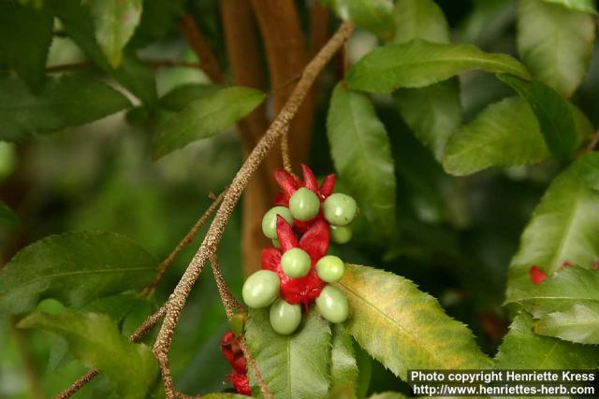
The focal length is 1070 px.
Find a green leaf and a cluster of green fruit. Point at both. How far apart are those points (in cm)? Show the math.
Green leaf: pixel (425, 64), depth ≈ 27.1 cm
Cluster of green fruit: pixel (302, 260), depth ≈ 23.8 cm
Offset across the image ≈ 5.7 cm
Depth offset = 27.1 − 23.8 = 3.3 cm
Total distance = √(offset across the image² + depth offset²) = √(5.7² + 3.3²) = 6.6 cm
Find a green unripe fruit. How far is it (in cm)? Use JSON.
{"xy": [332, 305], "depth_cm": 24.0}
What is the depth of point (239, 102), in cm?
28.8
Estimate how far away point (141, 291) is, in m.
0.285
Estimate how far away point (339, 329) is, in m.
0.248
